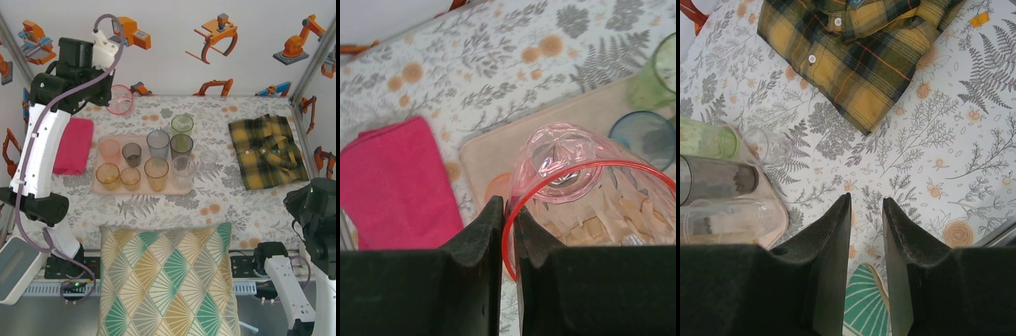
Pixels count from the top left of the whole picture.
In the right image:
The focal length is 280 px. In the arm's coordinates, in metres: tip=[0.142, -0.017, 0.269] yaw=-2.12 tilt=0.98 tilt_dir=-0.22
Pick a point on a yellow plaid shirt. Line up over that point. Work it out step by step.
Yellow plaid shirt: at (854, 49)
Where the gripper would land: (951, 186)
Gap right in the image ≈ -0.133 m
Gap up in the image ≈ 0.206 m
Image right, in the arm's axes = (cos(yaw), sin(yaw)) = (cos(-2.12), sin(-2.12)) = (-0.522, -0.853)
Image up, in the arm's axes = (-sin(yaw), cos(yaw)) = (0.853, -0.522)
Move = gap right * image right + gap up * image up = -0.133 * (-0.522, -0.853) + 0.206 * (0.853, -0.522) = (0.245, 0.006) m
Goal = tip + move = (0.142, -0.017) + (0.245, 0.006) = (0.387, -0.011) m
Distance to move = sqrt(0.245^2 + 0.006^2) = 0.245 m
Lined up to begin with (within 0.02 m)? 0.245 >= 0.02, so no
